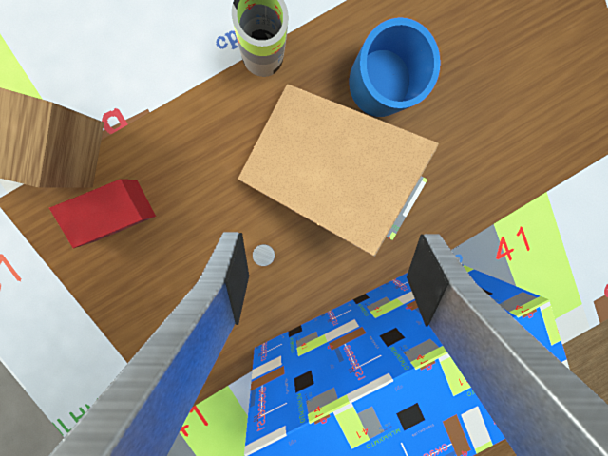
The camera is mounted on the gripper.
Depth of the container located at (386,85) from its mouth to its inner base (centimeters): 3.4 centimetres
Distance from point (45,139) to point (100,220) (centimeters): 6.4 centimetres
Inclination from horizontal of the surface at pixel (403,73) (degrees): 2°
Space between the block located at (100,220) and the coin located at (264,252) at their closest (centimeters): 9.0 centimetres
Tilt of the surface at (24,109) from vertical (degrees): 90°
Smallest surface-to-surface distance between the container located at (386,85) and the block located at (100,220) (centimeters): 20.0 centimetres
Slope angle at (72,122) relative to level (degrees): 90°
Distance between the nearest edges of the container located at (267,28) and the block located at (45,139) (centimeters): 12.5 centimetres
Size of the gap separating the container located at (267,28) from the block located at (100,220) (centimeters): 13.4 centimetres
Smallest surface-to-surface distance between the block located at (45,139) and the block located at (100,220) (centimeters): 0.8 centimetres
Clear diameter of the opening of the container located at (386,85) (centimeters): 5.5 centimetres
